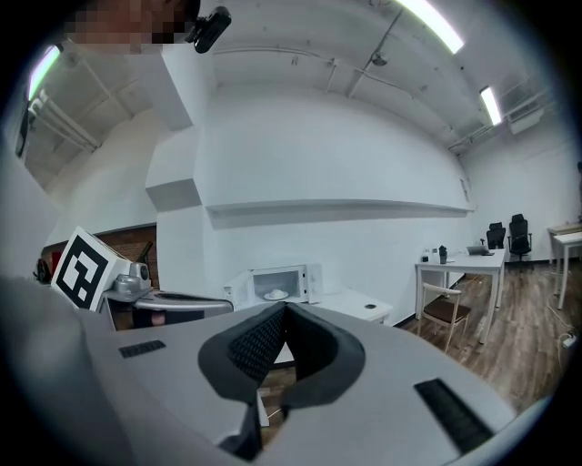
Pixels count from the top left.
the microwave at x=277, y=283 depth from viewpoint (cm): 101.3
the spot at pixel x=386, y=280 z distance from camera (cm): 120.3
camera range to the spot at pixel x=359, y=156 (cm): 117.3
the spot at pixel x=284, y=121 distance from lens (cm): 109.2
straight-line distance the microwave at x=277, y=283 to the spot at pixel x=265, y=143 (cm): 114.6
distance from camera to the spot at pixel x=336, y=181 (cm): 107.8
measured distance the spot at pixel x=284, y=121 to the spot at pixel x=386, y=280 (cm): 187.1
